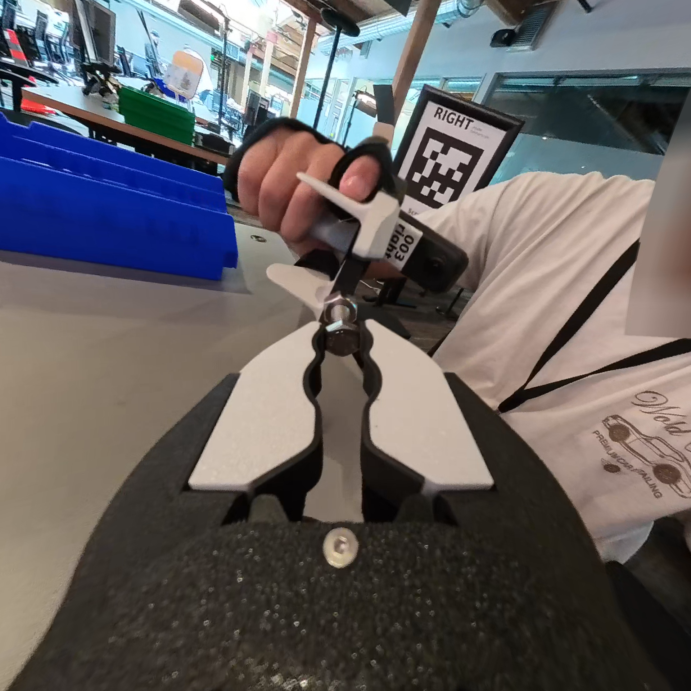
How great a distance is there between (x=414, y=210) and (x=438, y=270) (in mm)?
604

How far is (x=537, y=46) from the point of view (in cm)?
329.9

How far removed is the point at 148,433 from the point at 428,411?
227mm

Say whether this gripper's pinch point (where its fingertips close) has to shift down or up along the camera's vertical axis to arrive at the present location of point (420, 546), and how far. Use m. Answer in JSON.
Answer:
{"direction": "down", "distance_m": 0.043}

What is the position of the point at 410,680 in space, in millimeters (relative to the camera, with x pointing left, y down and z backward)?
(-8, 42, -37)

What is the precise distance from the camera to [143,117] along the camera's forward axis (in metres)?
1.28

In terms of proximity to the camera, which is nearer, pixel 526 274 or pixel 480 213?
pixel 526 274

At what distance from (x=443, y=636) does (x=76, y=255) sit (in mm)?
484

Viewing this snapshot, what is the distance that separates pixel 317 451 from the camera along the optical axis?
0.07 m

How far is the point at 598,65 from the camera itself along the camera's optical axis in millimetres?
2816

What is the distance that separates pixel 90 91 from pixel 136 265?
6.400 feet

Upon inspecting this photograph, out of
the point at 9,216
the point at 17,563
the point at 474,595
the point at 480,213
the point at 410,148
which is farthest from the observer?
the point at 410,148

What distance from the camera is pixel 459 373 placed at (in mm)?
456

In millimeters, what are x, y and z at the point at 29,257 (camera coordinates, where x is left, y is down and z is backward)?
(362, -101, -331)

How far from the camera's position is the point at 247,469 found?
0.215 ft

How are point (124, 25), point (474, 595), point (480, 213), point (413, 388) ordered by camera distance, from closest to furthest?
point (474, 595), point (413, 388), point (480, 213), point (124, 25)

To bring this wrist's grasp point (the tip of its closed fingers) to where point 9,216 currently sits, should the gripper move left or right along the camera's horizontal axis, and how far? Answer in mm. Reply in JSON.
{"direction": "left", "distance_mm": 352}

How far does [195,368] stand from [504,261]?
0.42m

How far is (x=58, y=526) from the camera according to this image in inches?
6.36

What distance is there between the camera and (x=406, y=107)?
4736 millimetres

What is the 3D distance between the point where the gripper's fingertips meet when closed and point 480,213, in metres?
0.40

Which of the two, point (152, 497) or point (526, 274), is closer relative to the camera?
point (152, 497)

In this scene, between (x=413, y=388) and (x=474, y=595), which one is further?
(x=413, y=388)

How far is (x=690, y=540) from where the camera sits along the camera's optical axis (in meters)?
0.28

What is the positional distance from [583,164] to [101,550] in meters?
4.67

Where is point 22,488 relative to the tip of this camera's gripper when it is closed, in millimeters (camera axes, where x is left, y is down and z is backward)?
(187, 93, -26)

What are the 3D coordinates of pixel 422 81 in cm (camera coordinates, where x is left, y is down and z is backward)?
(-124.8, -427.2, -468.5)
